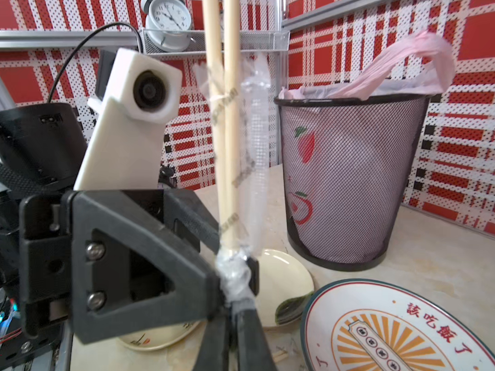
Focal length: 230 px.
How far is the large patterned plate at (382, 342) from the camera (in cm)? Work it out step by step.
True span ≈ 19.9 cm
Edge pixels: (300, 335), (475, 335)
Span in pixels = 475 − 300 = 175 px
Depth = focal length × true span ÷ span in pixels = 230 × 19.9 ÷ 175 = 26.2 cm
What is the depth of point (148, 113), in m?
0.130
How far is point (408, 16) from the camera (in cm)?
51.1
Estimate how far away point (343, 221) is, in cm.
36.5
